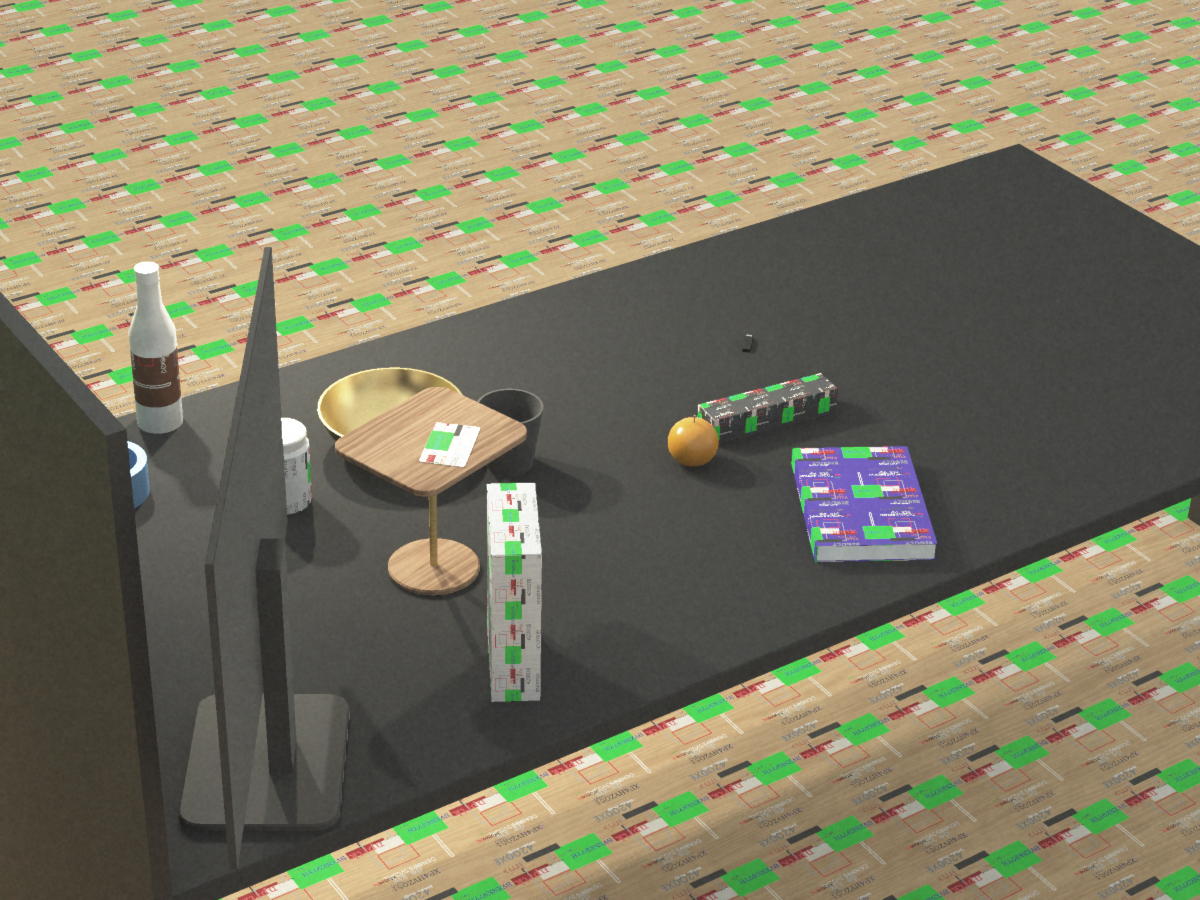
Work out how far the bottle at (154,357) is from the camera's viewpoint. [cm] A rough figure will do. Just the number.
315
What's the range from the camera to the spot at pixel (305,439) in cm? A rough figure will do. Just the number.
303
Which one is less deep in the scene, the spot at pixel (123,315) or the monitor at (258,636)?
monitor at (258,636)
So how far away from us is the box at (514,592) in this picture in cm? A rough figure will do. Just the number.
269
